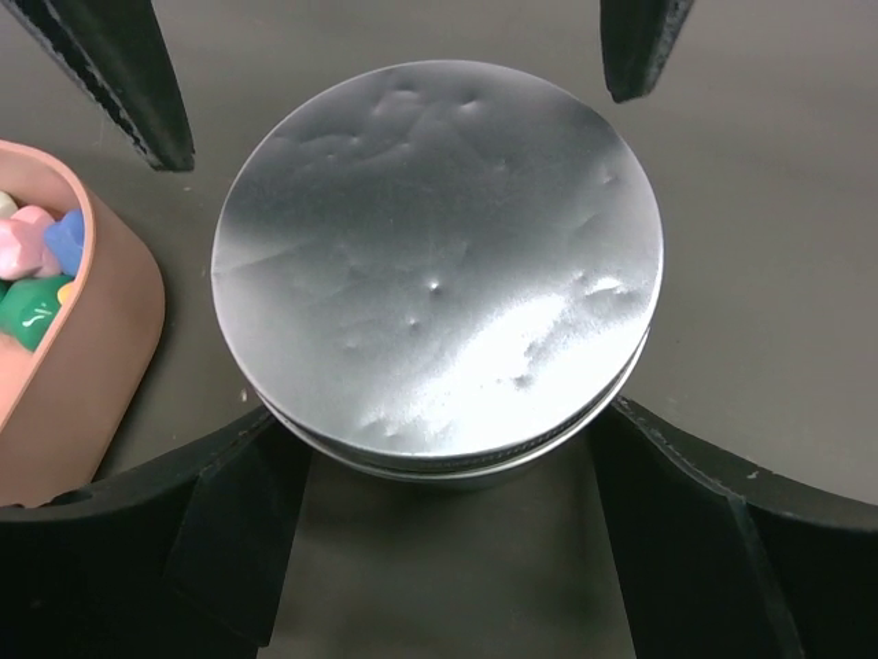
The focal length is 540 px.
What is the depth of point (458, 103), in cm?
10.6
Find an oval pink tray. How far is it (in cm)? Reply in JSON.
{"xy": [65, 391], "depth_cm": 12.7}
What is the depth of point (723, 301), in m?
0.16
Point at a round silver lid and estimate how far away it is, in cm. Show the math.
Location: (436, 247)
Endpoints: (213, 266), (661, 266)
Size in the image = 661 - 213 = 448 px
Real size ≈ 8.0 cm
Depth = focal length · real size / size in the image = 540 · 8.0 / 448 = 9.6 cm
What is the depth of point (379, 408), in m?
0.09
